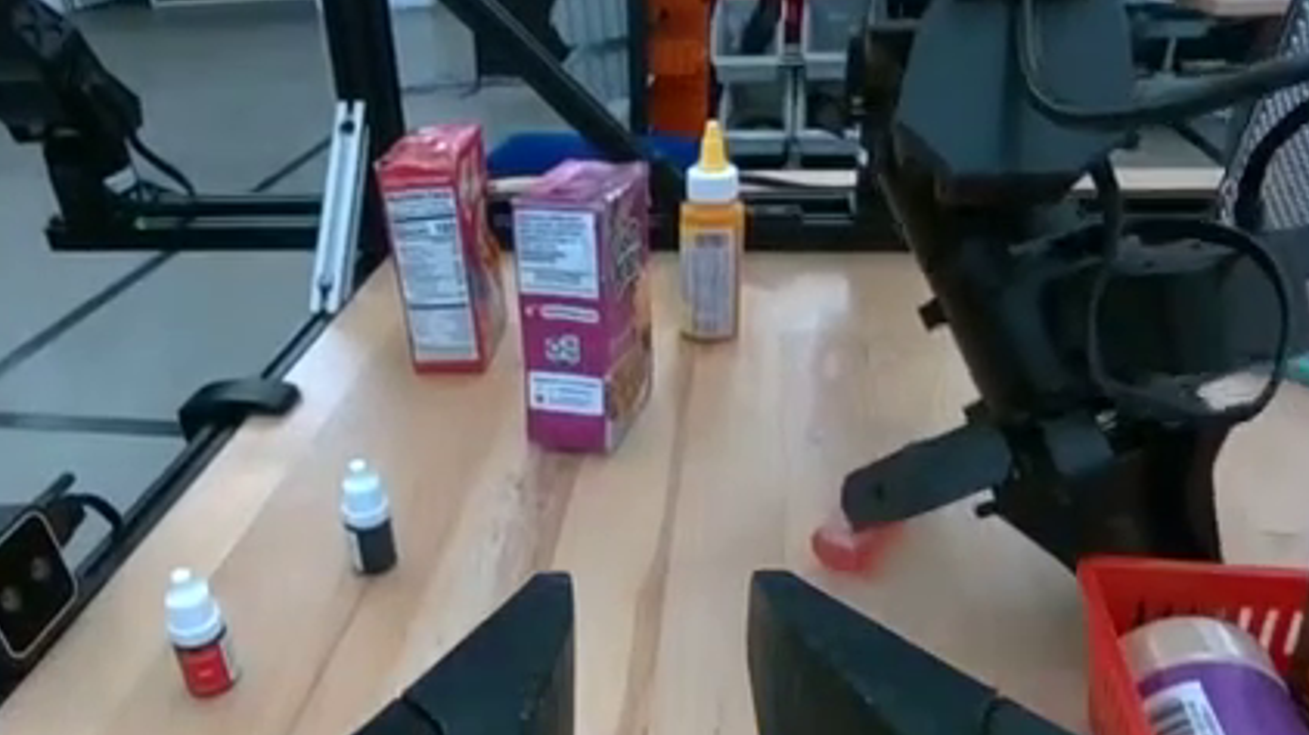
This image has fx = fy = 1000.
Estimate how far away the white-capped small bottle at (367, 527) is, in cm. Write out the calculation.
Real span ≈ 4.8 cm
Edge pixels: (357, 459), (375, 572)
Apparent span = sqrt((375 - 357)^2 + (572 - 459)^2) = 114 px
Depth = focal length * real span / apparent span = 1000 * 4.8 / 114 = 42.1 cm
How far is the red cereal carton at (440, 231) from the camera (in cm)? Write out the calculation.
Real span ≈ 13.0 cm
Edge pixels: (425, 128), (462, 370)
Apparent span = sqrt((462 - 425)^2 + (370 - 128)^2) = 245 px
Depth = focal length * real span / apparent span = 1000 * 13.0 / 245 = 53.1 cm
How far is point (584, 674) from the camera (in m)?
0.357
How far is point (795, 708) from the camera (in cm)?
8.9
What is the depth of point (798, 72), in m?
2.224
